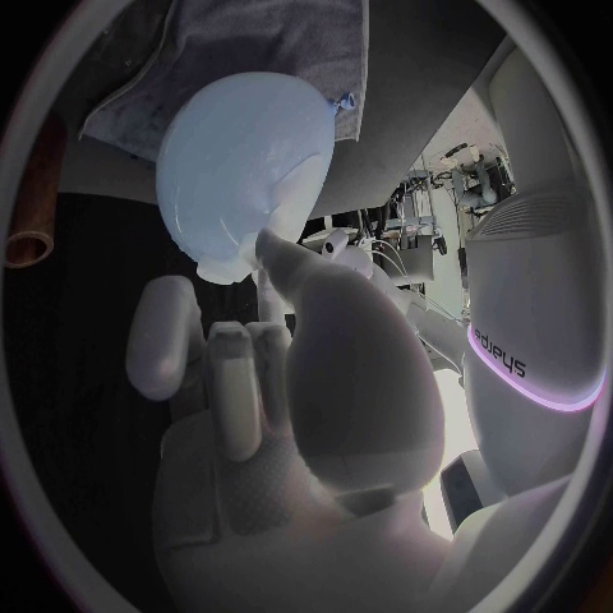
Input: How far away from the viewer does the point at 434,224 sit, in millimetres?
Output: 1073 mm.
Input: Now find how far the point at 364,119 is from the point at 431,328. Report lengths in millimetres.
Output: 476 mm.
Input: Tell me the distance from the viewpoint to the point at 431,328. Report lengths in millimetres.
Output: 433 mm.
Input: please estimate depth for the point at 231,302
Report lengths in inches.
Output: 42.6 in.
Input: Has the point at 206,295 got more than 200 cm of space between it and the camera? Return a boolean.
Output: False
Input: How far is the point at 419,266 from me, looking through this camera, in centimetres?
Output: 124.5 cm.
